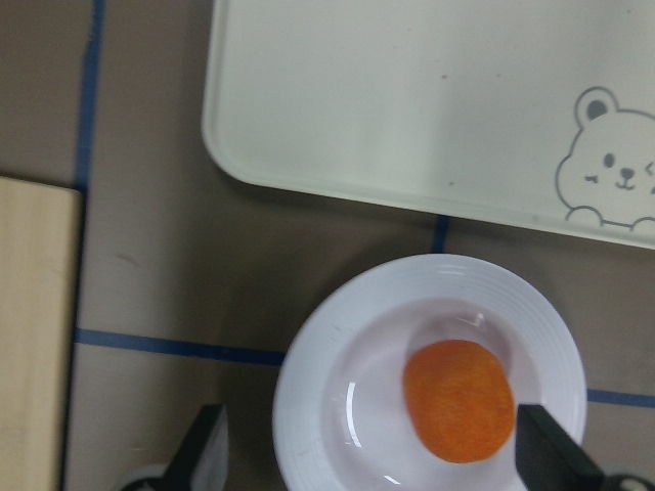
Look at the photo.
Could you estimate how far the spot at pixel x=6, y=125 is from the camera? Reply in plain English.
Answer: The z-distance from the camera to the spot at pixel x=6, y=125 is 29.4cm.
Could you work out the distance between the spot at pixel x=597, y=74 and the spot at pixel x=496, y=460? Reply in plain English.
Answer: A straight line from the spot at pixel x=597, y=74 to the spot at pixel x=496, y=460 would be 29.4cm long.
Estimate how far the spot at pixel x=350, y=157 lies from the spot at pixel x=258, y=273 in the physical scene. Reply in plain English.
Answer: Measured point to point, the spot at pixel x=258, y=273 and the spot at pixel x=350, y=157 are 10.2cm apart.
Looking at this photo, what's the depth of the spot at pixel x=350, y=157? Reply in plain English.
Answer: The spot at pixel x=350, y=157 is at a depth of 32.4cm.
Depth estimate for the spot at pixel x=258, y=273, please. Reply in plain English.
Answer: The image puts the spot at pixel x=258, y=273 at a depth of 32.8cm.
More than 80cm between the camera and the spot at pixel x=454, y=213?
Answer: no
